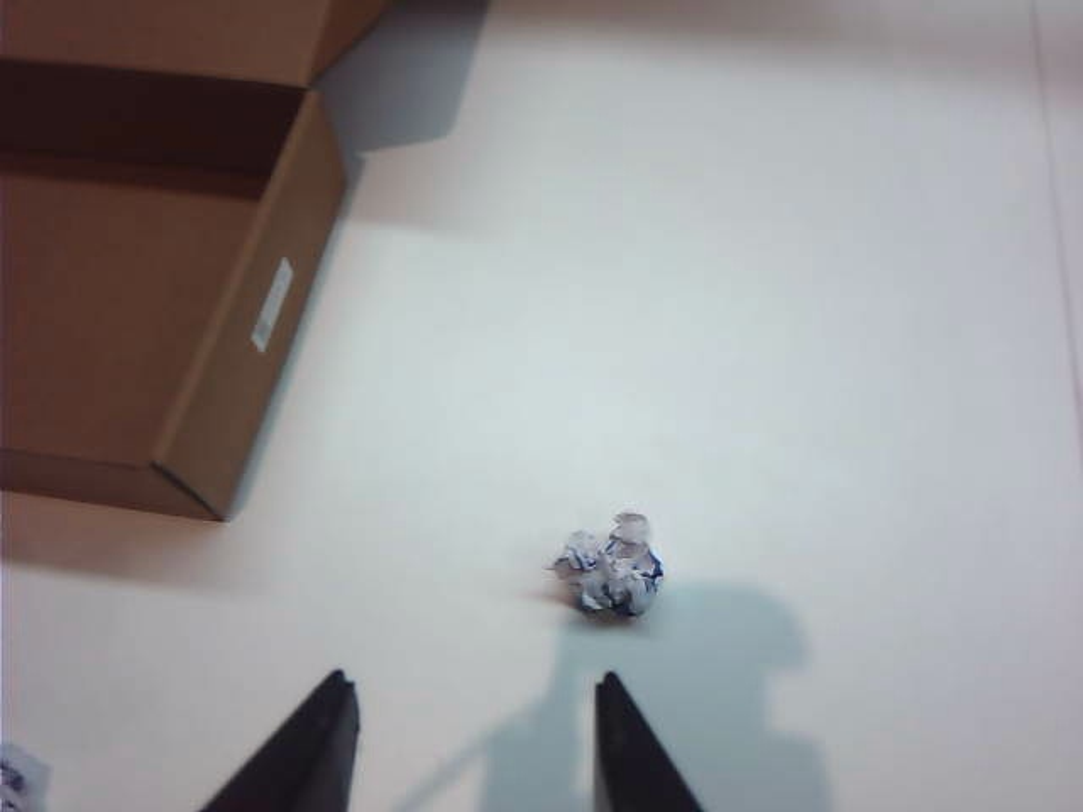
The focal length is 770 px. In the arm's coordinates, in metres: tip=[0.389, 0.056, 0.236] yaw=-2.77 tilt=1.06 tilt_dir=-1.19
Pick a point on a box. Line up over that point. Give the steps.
Box: at (153, 254)
Going straight down, the gripper lands at: (530, 790)
Error right in the image ≈ -0.194 m
Error up in the image ≈ 0.231 m
Image right, in the arm's axes = (cos(yaw), sin(yaw)) = (cos(-2.77), sin(-2.77)) = (-0.932, -0.363)
Image up, in the arm's axes = (-sin(yaw), cos(yaw)) = (0.363, -0.932)
Move = error right × image right + error up × image up = -0.194 × (-0.932, -0.363) + 0.231 × (0.363, -0.932) = (0.265, -0.145) m
New position = tip + move = (0.389, 0.056) + (0.265, -0.145) = (0.654, -0.089) m
Distance to move = √(0.265² + (-0.145)²) = 0.302 m
Lined up already (within 0.02 m)? 0.302 ≥ 0.02, so no
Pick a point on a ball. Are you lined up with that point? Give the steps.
Ball: at (611, 569)
Going straight down, the gripper lands at: (530, 790)
Error right in the image ≈ 0.029 m
Error up in the image ≈ 0.074 m
Image right, in the arm's axes = (cos(yaw), sin(yaw)) = (cos(-2.77), sin(-2.77)) = (-0.932, -0.363)
Image up, in the arm's axes = (-sin(yaw), cos(yaw)) = (0.363, -0.932)
Move = error right × image right + error up × image up = 0.029 × (-0.932, -0.363) + 0.074 × (0.363, -0.932) = (0.000, -0.079) m
New position = tip + move = (0.389, 0.056) + (0.000, -0.079) = (0.389, -0.023) m
Distance to move = √(0.000² + (-0.079)²) = 0.079 m
Lined up (within 0.02 m)? 0.079 ≥ 0.02, so no
